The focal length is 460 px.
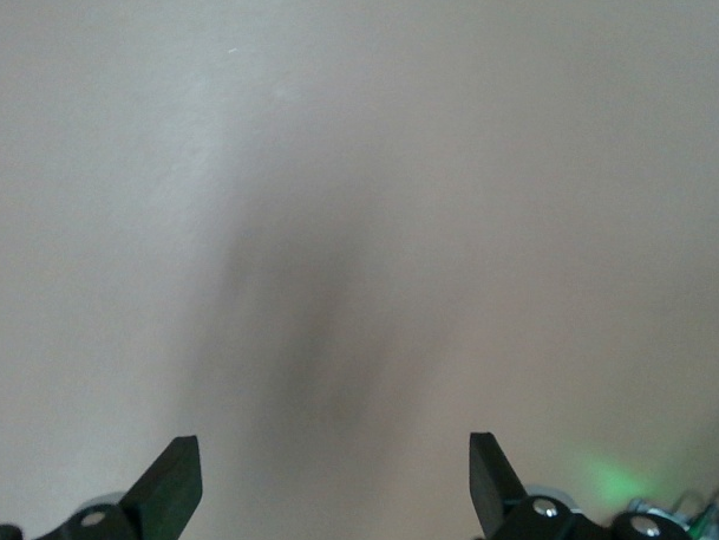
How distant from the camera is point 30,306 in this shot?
36.5 centimetres

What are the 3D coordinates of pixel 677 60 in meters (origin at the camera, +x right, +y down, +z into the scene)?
(0.322, -0.212, 0.455)

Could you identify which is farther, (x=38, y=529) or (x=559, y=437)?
(x=559, y=437)

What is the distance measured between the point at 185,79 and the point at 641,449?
64.5 cm

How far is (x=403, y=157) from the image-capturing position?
41.0cm

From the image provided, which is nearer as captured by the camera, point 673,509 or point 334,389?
point 334,389

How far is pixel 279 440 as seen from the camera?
439mm

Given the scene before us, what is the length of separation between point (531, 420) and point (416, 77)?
15.03 inches

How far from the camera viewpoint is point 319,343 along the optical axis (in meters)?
0.428

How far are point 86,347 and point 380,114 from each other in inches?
12.51

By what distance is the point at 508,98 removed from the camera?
1.384ft

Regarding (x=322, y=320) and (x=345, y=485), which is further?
(x=345, y=485)

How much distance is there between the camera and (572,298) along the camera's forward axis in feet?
1.590

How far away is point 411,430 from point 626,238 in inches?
12.15

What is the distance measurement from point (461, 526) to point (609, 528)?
475 mm

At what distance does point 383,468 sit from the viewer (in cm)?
47.3

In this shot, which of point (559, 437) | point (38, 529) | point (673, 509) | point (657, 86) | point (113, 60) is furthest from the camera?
point (673, 509)

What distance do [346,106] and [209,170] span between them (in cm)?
12.6

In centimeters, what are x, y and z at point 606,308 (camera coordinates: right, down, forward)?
(27.3, 4.3, 49.8)

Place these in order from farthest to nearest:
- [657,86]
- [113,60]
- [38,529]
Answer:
[657,86]
[38,529]
[113,60]

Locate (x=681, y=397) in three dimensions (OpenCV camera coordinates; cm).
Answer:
(40.1, 15.9, 55.5)

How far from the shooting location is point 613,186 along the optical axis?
0.468 metres

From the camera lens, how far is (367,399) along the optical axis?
0.453m
